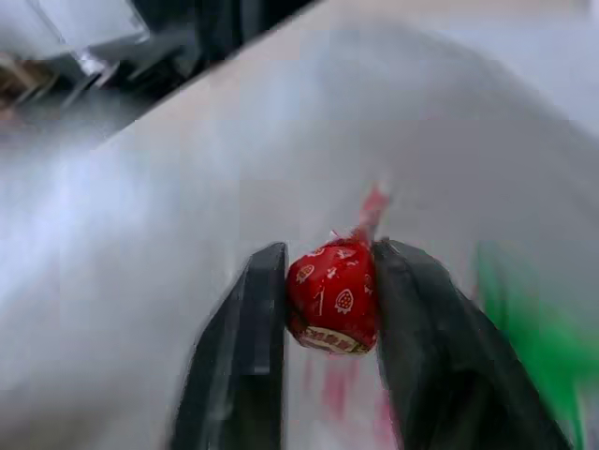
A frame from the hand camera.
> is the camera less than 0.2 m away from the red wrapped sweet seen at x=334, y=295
yes
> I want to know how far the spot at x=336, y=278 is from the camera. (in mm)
The z-distance from the camera to the spot at x=336, y=278 is 83 mm.
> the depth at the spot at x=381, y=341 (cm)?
The depth of the spot at x=381, y=341 is 8.5 cm.
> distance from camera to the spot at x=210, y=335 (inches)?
Along the camera's viewing axis, the spot at x=210, y=335 is 2.6 in out.
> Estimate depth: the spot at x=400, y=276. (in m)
The range from the camera to the spot at x=400, y=276 is 0.076 m.
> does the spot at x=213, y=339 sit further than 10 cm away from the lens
no
